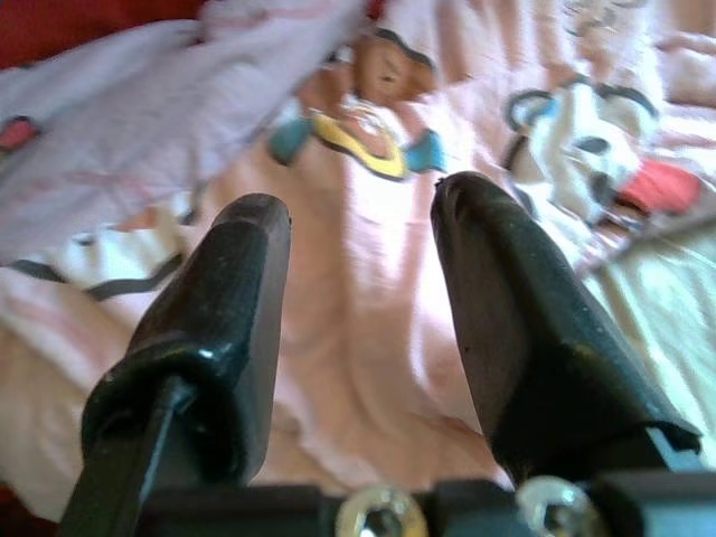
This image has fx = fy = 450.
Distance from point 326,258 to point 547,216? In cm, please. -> 16.1 centimeters
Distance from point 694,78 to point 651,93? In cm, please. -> 7.0 centimeters
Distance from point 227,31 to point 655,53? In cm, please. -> 37.2 centimeters
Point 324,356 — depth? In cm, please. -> 26.1 centimeters
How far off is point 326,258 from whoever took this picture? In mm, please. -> 260 millimeters
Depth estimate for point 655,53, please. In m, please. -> 0.391 meters
